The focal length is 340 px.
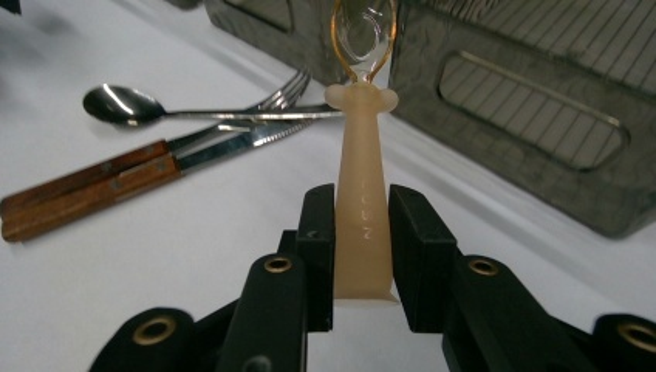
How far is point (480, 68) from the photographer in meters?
0.155

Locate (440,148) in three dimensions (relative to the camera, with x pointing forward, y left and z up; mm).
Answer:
(207, -70, 24)

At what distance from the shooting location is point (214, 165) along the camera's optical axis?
211 millimetres

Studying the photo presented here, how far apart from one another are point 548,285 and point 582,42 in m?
0.197

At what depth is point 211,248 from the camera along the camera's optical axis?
0.181m

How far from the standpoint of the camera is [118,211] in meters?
0.198

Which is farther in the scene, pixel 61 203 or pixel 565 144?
pixel 61 203

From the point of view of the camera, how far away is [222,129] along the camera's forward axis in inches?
8.81

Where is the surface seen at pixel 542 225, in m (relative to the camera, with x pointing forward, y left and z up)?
(0.175, -0.113, -0.020)

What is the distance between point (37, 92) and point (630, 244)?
406mm

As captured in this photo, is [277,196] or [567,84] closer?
[567,84]

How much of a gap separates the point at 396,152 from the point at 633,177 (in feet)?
0.361

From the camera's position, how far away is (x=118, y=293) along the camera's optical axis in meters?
0.171

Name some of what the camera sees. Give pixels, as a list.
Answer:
- cream-handled utensil (361, 192)

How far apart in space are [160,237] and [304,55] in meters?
0.150

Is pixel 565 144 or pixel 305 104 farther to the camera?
pixel 305 104

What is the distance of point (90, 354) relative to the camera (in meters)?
0.156

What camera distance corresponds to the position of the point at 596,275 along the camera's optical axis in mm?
160
